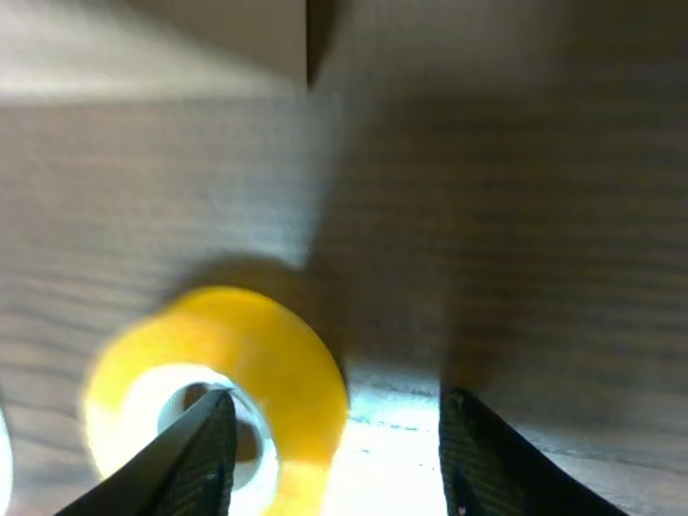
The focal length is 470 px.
**Question:** Is pixel (x=20, y=217) more in the foreground than pixel (x=685, y=311)? (yes/no)
**Answer:** No.

**Question:** Is pixel (x=521, y=252) nearer than 200mm to the camera or not? (yes/no)
**Answer:** Yes.

**Question:** From the camera, how far is pixel (x=460, y=76)?
**Answer:** ~86mm.

**Question:** How far off is pixel (x=205, y=416) from whoever took this picture?
**Answer:** ~79mm.

